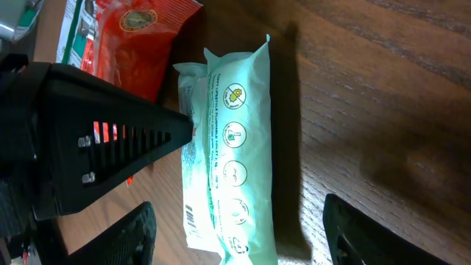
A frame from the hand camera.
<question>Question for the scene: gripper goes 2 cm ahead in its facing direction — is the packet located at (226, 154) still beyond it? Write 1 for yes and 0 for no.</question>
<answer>1</answer>
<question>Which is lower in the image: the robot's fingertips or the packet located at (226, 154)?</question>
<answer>the robot's fingertips</answer>
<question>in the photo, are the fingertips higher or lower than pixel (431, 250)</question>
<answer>higher</answer>
